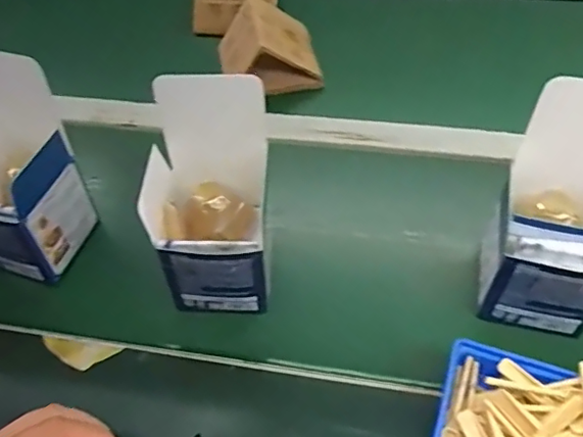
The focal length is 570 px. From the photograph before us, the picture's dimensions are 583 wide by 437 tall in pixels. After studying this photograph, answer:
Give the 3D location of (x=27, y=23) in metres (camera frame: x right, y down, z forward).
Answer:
(-0.417, -0.307, 0.885)

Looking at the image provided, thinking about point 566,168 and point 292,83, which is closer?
point 566,168

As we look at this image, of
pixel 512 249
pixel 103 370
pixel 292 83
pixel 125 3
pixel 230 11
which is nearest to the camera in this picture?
pixel 512 249

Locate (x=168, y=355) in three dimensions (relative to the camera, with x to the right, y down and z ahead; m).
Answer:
(-0.099, 0.111, 0.460)

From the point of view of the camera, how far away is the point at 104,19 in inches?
35.33

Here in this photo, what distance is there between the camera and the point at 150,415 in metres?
0.45

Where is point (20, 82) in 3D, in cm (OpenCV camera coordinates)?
(-21.4, -10.8, 44.4)

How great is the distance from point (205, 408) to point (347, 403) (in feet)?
0.36

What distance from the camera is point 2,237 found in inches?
17.75

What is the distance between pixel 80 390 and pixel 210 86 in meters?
0.26

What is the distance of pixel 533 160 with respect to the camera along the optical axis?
1.417 feet

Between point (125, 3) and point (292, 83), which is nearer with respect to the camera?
point (292, 83)

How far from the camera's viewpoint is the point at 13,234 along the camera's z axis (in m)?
0.44

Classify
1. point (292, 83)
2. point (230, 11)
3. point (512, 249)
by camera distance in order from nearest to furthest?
point (512, 249)
point (292, 83)
point (230, 11)

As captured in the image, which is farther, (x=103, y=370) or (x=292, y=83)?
(x=292, y=83)

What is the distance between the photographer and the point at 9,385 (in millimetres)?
465

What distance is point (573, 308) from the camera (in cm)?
44.0

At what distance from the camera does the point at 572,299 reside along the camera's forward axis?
0.43 metres

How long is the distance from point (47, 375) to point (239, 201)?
8.50 inches

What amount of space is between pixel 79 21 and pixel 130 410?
66.4cm

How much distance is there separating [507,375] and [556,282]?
0.08 metres

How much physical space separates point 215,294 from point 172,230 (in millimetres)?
64

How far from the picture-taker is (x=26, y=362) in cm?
46.8
